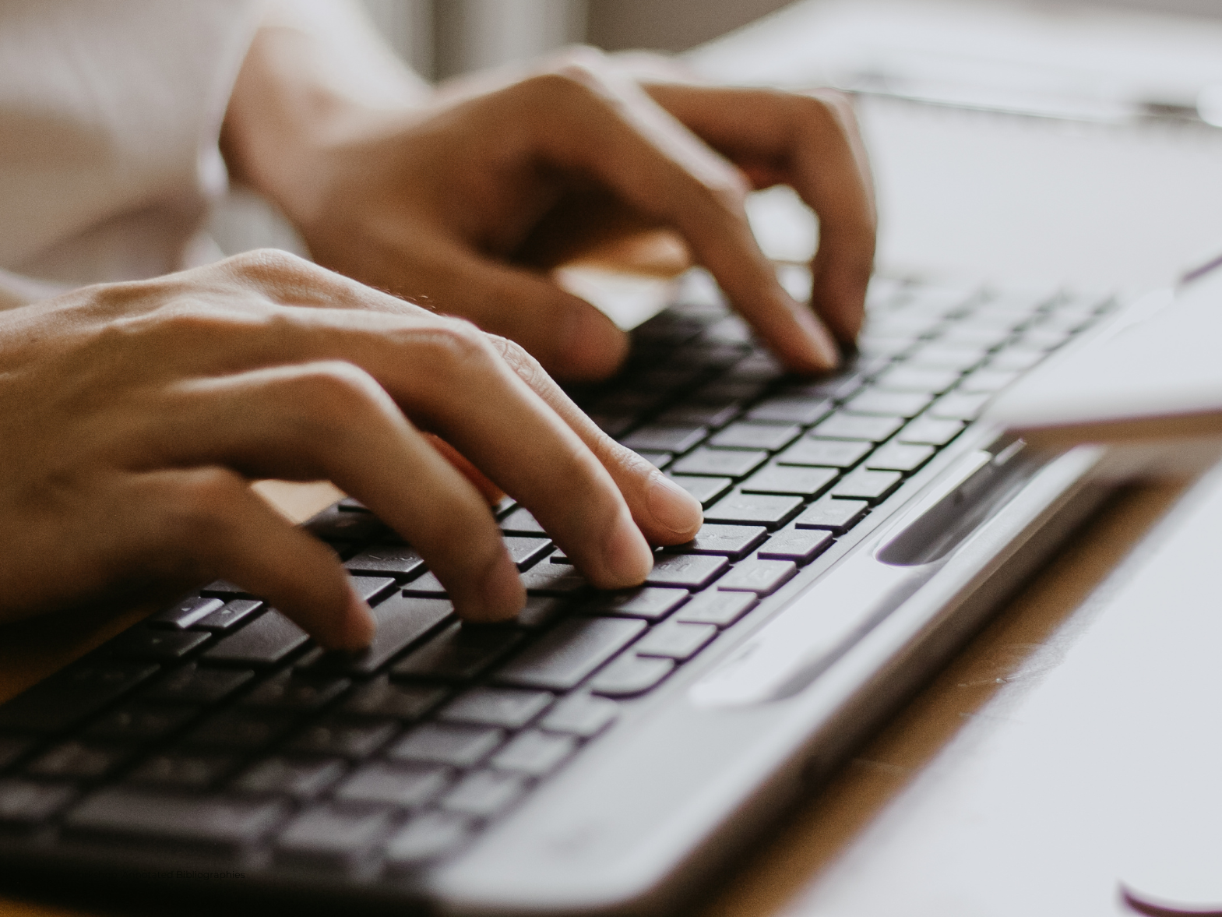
the key cap near (178, 819) observed depth:
33.8 centimetres
depth to point (1122, 706):
40.4 centimetres
more remote of point (1170, 702) and point (272, 763):
point (1170, 702)
point (201, 667) camera distance:
38.5 centimetres
dist the key cap near (178, 819) to point (201, 667):
5.1 centimetres
